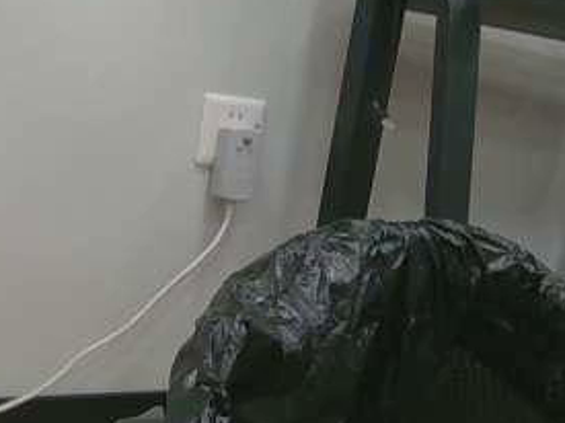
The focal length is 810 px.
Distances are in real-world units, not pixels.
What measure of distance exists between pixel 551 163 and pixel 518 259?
1055 mm

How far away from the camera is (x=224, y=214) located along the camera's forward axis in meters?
0.997

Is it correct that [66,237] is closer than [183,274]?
Yes

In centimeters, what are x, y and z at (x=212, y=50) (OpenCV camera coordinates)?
(-8.3, -18.5, 94.5)

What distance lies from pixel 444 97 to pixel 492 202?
1.549 feet

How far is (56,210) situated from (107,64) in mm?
171

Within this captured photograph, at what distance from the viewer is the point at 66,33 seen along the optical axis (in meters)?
0.847

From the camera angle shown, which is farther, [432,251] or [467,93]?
[467,93]

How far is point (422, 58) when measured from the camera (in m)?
1.116

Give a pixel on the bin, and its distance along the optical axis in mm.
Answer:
(446, 401), 301 mm

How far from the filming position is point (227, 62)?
959 mm

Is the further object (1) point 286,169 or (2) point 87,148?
(1) point 286,169

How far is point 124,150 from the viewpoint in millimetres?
910

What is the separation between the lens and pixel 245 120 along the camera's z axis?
0.981 meters

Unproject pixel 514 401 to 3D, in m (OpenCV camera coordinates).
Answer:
(0.081, 0.068, 0.304)

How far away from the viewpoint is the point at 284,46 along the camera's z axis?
99.8 cm

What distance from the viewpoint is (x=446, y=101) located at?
80.6 centimetres
